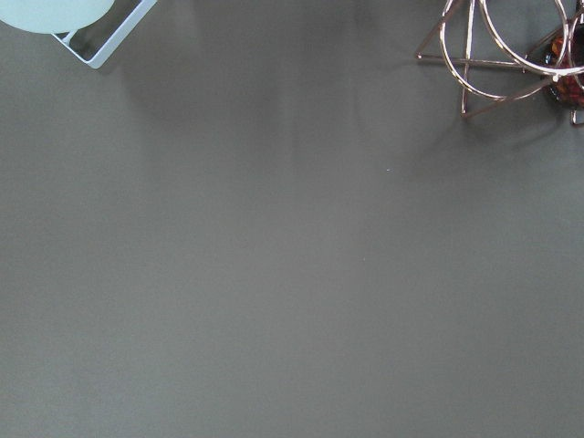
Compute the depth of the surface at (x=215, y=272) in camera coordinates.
About 348 millimeters.
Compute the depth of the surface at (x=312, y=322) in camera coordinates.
About 350 millimeters.
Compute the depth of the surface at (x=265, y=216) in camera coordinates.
About 348 millimeters.
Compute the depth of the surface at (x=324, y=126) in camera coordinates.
About 346 millimeters.
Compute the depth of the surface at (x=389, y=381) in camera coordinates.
About 353 millimeters.
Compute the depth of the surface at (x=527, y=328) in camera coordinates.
About 353 millimeters.
